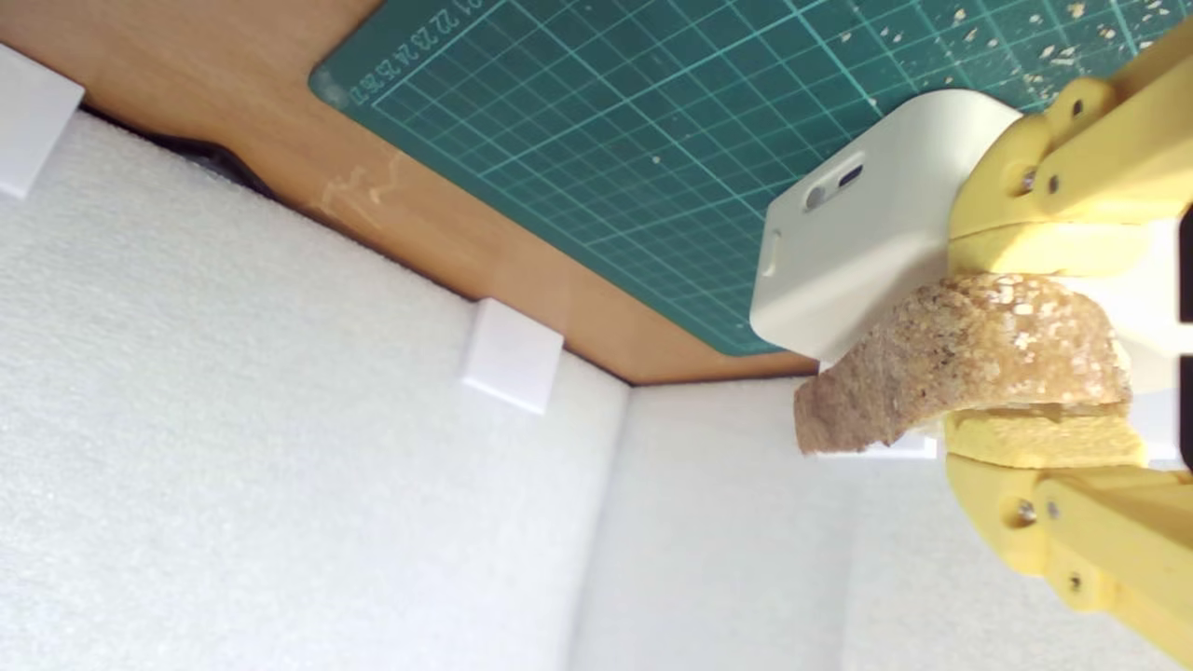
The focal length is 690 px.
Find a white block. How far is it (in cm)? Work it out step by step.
Pixel: (511, 362)
Edges: (498, 396), (525, 316)
Apparent size = √((525 - 498)² + (396 - 316)²) = 84 px
Real size ≈ 6.3 cm
Depth = focal length · real size / apparent size = 690 · 6.3 / 84 = 51.8 cm
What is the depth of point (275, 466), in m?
0.406
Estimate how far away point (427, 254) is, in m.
0.456
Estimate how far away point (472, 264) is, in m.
0.453
